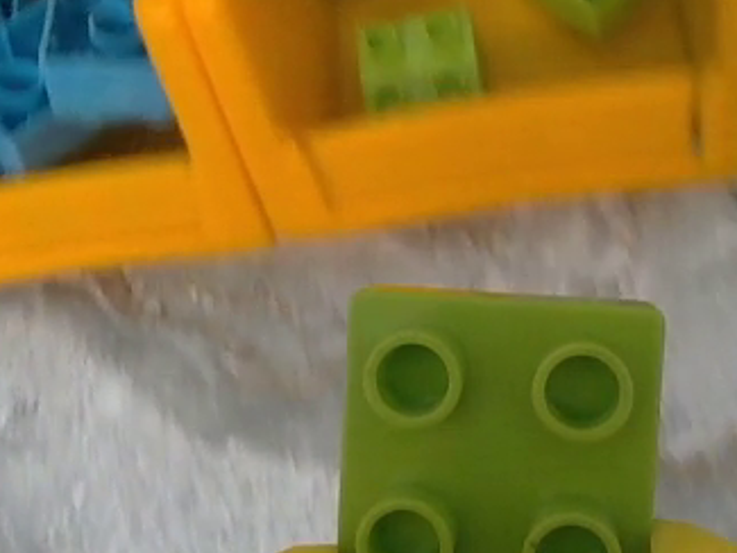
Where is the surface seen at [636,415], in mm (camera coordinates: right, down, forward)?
(25, 13, 81)

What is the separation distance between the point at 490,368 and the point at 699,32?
0.500 feet

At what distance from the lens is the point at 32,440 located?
270 millimetres

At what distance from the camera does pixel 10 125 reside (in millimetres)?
238

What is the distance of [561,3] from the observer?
22.7 cm

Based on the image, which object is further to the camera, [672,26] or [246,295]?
[246,295]

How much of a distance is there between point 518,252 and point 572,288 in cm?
1.8

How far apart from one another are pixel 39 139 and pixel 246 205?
6.0 centimetres

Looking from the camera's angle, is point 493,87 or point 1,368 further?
point 1,368

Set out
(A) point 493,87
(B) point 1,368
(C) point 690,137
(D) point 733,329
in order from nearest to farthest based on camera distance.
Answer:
(C) point 690,137, (D) point 733,329, (A) point 493,87, (B) point 1,368

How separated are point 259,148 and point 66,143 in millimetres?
66

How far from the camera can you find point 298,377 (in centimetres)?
25.0

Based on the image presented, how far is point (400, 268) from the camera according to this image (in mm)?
248

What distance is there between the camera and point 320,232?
223mm

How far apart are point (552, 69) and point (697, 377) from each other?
93 millimetres

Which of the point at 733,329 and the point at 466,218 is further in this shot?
the point at 466,218

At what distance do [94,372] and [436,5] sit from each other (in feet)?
0.477

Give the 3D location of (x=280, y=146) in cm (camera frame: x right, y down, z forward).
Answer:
(-2.0, -3.0, 20.8)

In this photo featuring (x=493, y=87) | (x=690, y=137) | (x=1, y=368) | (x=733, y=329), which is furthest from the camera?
(x=1, y=368)

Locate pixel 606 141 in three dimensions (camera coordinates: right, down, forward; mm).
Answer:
(55, -31, 199)

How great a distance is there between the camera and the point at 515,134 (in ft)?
0.657

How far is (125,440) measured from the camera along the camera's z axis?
0.262 meters

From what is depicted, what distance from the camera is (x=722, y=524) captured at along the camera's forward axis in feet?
0.696
